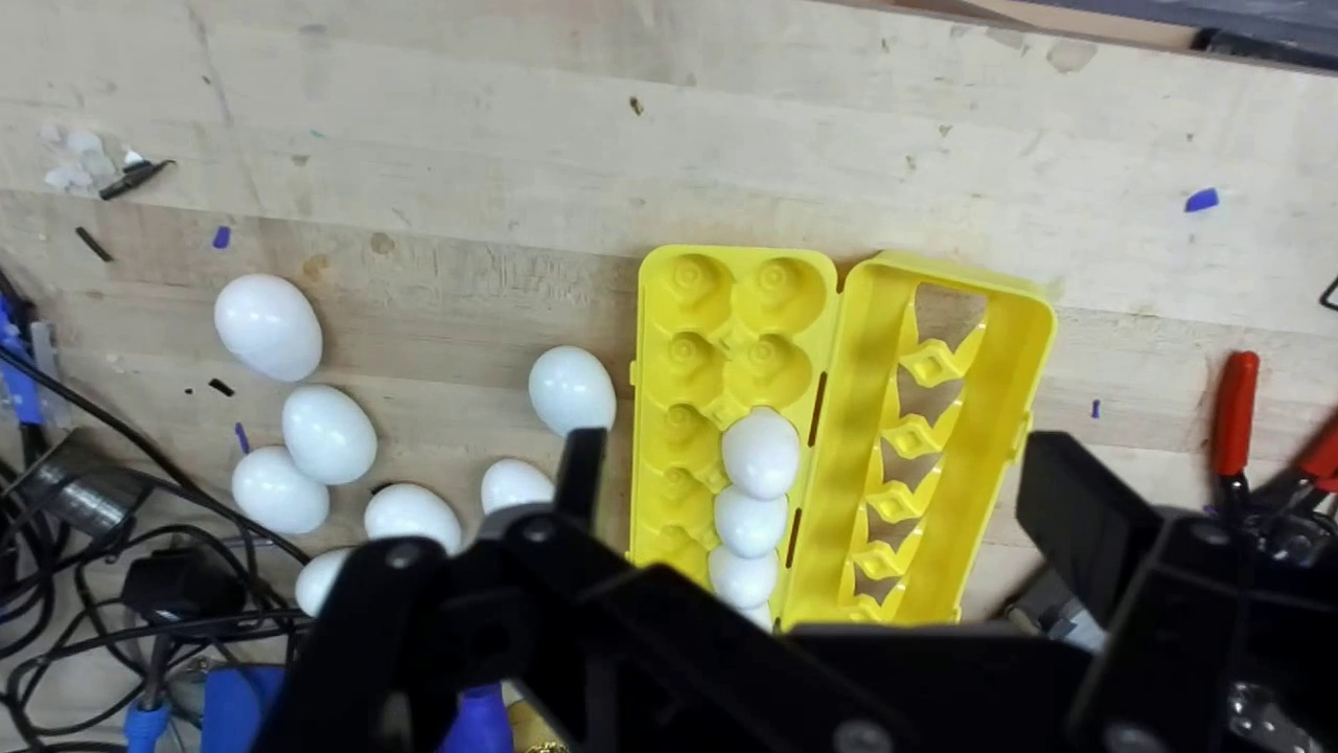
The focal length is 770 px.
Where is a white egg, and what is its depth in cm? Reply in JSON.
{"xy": [267, 325], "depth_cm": 39.2}
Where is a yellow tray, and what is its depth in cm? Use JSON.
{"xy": [755, 333], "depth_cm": 41.3}
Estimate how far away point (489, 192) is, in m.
0.395
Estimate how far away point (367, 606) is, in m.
0.096
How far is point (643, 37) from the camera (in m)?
0.358
